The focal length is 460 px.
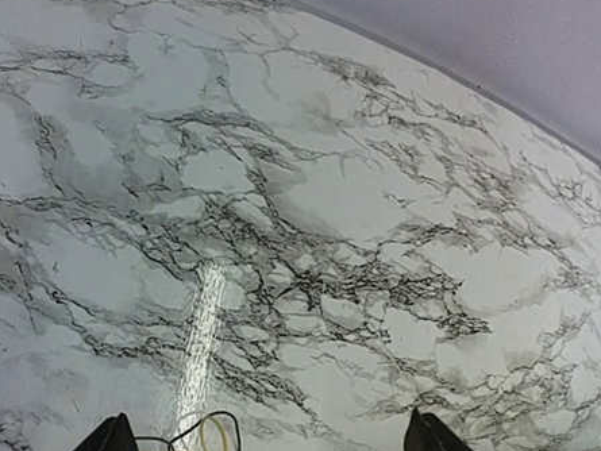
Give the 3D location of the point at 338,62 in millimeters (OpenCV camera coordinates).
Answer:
(42, -172, 463)

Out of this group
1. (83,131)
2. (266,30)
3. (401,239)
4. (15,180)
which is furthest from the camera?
(266,30)

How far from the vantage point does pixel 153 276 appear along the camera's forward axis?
29.9 centimetres

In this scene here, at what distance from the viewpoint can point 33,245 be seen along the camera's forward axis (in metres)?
0.270

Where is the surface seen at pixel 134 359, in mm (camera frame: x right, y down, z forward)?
(-106, 88, 272)

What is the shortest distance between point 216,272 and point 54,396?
0.141 m

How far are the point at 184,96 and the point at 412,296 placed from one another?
0.847 feet

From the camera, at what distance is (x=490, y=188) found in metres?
0.487

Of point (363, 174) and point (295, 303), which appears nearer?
point (295, 303)

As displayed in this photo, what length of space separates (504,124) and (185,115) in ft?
1.370

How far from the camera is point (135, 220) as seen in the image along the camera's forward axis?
0.308 m

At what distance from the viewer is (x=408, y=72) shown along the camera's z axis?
508mm

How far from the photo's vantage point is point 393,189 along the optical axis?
0.421 m

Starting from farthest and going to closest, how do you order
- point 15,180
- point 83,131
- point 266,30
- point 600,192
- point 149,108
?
1. point 600,192
2. point 266,30
3. point 149,108
4. point 83,131
5. point 15,180

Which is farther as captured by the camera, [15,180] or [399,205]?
[399,205]

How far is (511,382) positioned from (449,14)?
0.415 meters

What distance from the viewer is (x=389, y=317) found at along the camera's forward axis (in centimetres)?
36.4

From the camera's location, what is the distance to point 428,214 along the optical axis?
428 millimetres

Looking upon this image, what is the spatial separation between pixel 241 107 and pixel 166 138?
0.250 feet

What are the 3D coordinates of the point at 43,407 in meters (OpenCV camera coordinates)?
(-0.156, 0.114, 0.235)

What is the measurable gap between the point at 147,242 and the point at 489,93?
1.612 ft

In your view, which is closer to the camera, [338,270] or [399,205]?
[338,270]

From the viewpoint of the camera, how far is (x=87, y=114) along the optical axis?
0.322 m
